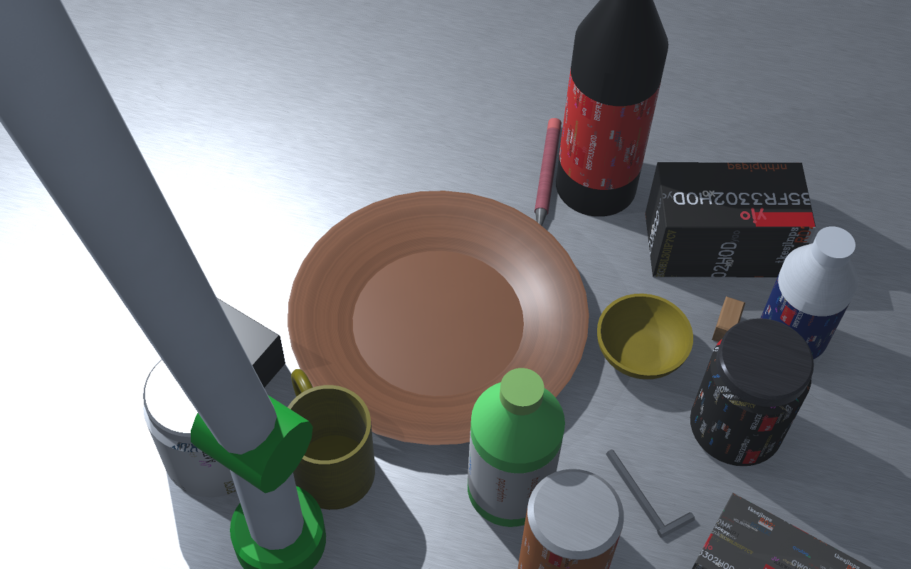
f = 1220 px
For this image, determine the depth of the mug near x=333, y=441. Use centimeters.
Answer: 98.9 centimetres
Is the camera more than 46 centimetres away from the hex key near x=645, y=503?
Answer: yes
Find the depth of the surface at x=617, y=134. Use centimeters.
Answer: 102.9 centimetres
